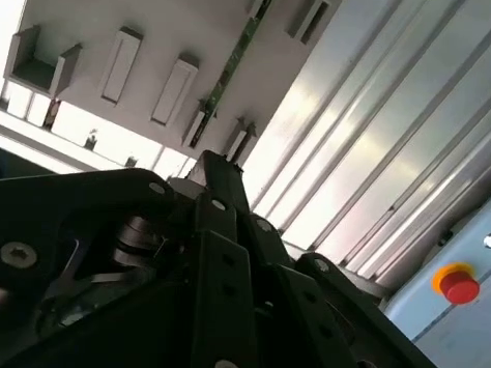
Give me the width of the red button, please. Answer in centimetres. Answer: 3.1cm
